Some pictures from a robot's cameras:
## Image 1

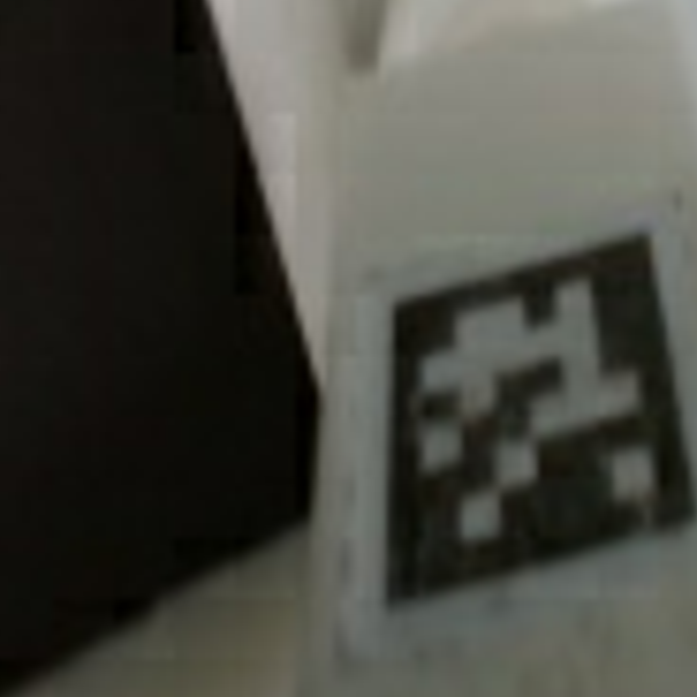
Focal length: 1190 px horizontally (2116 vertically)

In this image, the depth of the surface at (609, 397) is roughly 0.08 m.
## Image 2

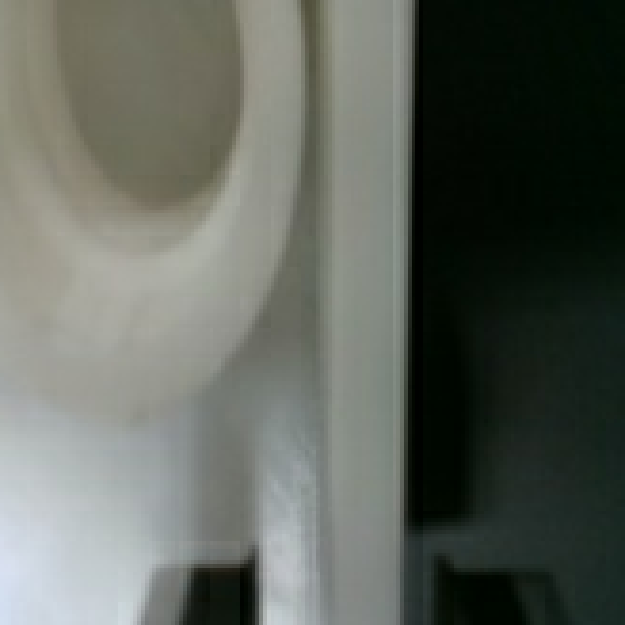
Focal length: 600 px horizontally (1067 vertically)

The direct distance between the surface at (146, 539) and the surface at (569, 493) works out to 0.07 m.
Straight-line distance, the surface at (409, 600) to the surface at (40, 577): 0.06 m.
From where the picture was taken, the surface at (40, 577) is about 0.09 m away.
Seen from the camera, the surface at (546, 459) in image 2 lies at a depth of 0.10 m.
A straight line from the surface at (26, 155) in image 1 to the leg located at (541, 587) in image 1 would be 0.10 m long.
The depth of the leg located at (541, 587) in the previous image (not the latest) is 0.07 m.
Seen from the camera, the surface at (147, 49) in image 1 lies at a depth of 0.15 m.
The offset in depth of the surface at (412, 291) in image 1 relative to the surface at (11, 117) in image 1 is -0.07 m.
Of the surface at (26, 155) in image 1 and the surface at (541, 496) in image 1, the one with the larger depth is the surface at (26, 155) in image 1.
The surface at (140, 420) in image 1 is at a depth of 0.17 m.
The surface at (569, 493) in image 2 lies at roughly 0.10 m from the camera.
